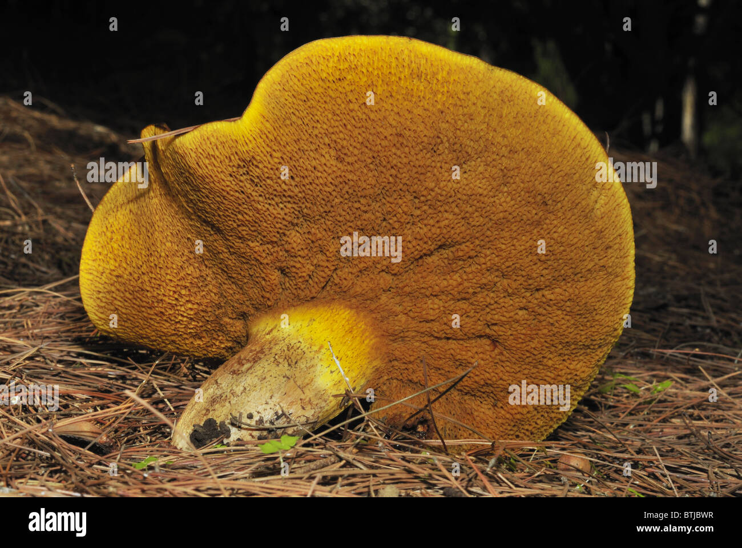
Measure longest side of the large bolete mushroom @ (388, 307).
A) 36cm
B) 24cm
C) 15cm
C
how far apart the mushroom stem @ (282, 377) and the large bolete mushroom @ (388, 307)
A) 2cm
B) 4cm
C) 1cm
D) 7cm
B
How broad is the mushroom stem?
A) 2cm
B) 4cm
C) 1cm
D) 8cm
B
